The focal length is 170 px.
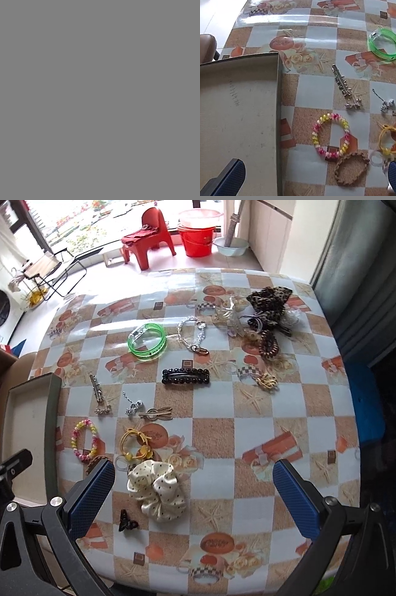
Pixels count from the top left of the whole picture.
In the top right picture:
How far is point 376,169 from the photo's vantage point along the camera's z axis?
244 millimetres

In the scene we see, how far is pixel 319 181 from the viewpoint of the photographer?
0.252m

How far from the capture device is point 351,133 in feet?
0.893

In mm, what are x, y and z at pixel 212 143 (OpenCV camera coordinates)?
(-165, 83, 291)

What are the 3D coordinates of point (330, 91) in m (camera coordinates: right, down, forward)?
(0.058, -0.012, 0.304)

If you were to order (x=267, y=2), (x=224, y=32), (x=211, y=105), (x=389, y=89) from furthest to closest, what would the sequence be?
(x=224, y=32)
(x=267, y=2)
(x=211, y=105)
(x=389, y=89)

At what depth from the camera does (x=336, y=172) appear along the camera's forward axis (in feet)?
0.811

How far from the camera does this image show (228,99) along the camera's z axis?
12.53 inches

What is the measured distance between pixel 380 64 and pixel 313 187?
263 mm

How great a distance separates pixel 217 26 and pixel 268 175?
4.539ft

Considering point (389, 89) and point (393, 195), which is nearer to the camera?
point (393, 195)

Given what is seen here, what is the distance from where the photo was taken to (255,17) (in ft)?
1.306

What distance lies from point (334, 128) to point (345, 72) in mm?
110

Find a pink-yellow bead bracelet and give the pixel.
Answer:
(331, 136)

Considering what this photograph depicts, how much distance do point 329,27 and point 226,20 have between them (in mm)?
1223

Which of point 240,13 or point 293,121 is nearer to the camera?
point 293,121

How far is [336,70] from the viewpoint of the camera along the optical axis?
0.314 metres

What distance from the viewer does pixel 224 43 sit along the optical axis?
1152 mm

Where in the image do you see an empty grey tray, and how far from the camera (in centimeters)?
(230, 132), 29.5 centimeters

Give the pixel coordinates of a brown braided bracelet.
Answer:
(351, 168)
